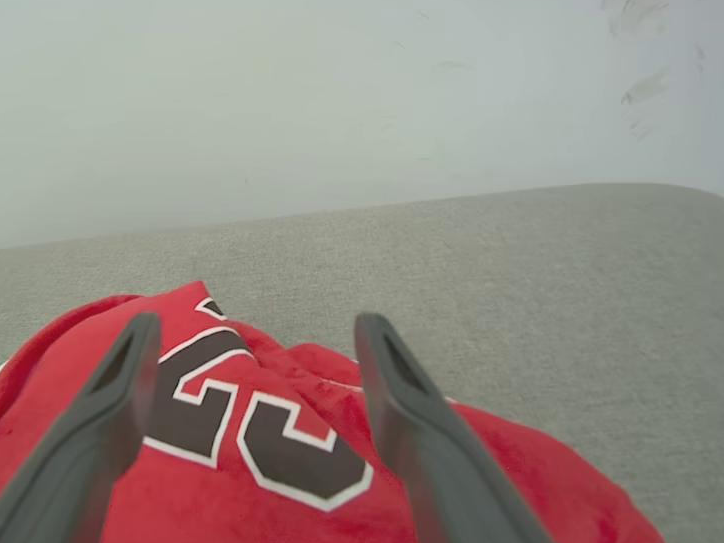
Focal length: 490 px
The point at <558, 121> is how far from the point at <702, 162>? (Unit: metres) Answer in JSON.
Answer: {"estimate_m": 0.186}
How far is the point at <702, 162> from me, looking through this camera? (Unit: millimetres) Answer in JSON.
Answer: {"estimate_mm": 652}
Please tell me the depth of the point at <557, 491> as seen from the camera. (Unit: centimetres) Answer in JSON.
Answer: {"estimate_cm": 17.1}
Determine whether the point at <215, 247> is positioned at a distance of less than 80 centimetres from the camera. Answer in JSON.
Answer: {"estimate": true}
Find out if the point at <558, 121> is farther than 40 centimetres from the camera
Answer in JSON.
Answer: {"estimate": true}
